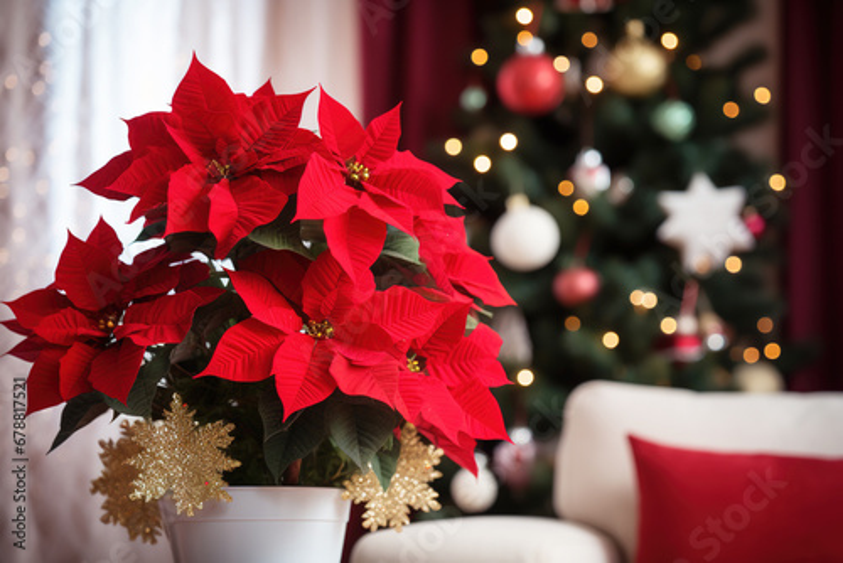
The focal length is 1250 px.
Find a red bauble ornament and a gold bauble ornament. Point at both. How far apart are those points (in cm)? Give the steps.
Red bauble ornament: pixel (530, 85), depth: about 153.0 cm
Gold bauble ornament: pixel (636, 64), depth: about 154.3 cm
Difference across the image: about 13.5 cm
Depth difference = 154.3 - 153.0 = 1.3 cm
Distance = sqrt(difference across the image^2 + depth difference^2) = sqrt(13.5^2 + 1.3^2) = 13.6 cm
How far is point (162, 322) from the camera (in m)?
0.787
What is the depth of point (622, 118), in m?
1.570
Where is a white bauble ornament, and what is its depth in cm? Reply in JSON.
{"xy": [525, 236], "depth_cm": 147.6}
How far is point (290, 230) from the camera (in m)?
0.795
